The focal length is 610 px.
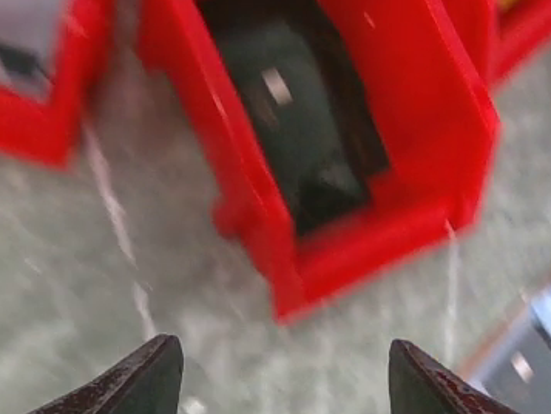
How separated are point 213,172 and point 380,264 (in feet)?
0.317

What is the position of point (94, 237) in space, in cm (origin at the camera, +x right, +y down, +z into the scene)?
(-8.7, 1.5, 29.3)

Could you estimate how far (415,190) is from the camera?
0.325 m

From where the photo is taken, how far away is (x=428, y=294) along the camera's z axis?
1.097 feet

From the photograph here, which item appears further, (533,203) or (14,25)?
(533,203)

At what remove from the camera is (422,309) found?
331mm

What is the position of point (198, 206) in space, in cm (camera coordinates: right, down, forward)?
(-3.9, 0.0, 31.1)

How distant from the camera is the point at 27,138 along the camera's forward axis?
0.831 feet

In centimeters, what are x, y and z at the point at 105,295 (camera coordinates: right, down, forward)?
(-8.1, 4.3, 28.8)

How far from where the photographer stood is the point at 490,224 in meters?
0.356

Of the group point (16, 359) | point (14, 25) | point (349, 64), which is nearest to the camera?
point (16, 359)

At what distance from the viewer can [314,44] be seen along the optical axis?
0.332m

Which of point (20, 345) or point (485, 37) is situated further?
point (485, 37)

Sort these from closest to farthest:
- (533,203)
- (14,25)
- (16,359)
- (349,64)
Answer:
(16,359), (14,25), (349,64), (533,203)

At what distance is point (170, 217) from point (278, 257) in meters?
0.081

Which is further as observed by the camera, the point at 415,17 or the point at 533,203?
the point at 533,203

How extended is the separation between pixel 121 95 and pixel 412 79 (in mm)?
145

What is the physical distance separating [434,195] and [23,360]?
0.705 feet

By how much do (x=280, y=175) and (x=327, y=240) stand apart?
1.64 inches

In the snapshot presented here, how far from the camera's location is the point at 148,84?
31.8 cm

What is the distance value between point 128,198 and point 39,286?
60 millimetres

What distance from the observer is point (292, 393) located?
0.301 meters

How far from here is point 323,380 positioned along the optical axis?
307 millimetres
